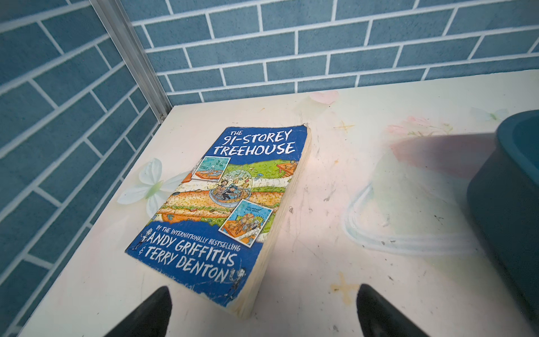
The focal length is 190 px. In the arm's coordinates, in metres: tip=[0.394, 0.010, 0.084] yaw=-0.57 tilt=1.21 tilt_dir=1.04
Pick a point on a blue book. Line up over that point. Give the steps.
Blue book: at (233, 204)
Spot straight below the gripper: (275, 314)
Offset right in the image ≈ -0.036 m
Offset up in the image ≈ 0.085 m
Image right, in the arm's axes = (cos(yaw), sin(yaw)) = (cos(-0.57), sin(-0.57)) = (0.842, -0.540)
Image up, in the arm's axes = (-sin(yaw), cos(yaw)) = (0.540, 0.842)
Move = offset right × image right + offset up × image up = -0.036 × (0.842, -0.540) + 0.085 × (0.540, 0.842) = (0.016, 0.091) m
New position = tip + move = (0.394, 0.010) + (0.016, 0.091) = (0.410, 0.101) m
Length of the move = √(0.016² + 0.091²) = 0.092 m
Lined up to begin with (within 0.02 m)? 0.092 ≥ 0.02, so no
